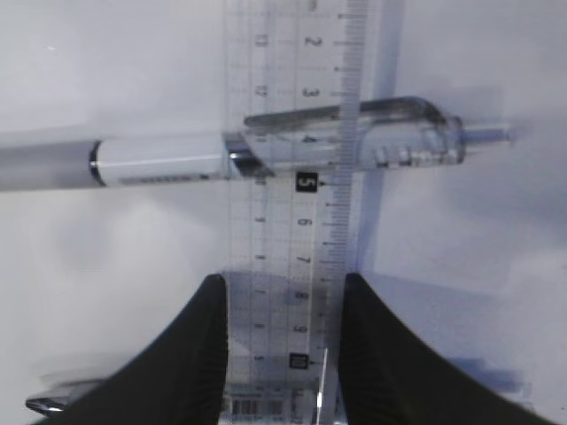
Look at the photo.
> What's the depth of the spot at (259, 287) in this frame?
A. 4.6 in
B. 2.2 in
A
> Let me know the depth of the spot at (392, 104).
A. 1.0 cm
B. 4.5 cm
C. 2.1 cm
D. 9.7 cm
D
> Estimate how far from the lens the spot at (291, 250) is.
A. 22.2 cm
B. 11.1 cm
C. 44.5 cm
B
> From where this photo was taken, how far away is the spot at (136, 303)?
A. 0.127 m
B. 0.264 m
A
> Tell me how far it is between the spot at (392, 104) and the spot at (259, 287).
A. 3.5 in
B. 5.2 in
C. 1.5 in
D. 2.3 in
D
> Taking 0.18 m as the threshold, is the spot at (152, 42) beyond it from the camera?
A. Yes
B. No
B
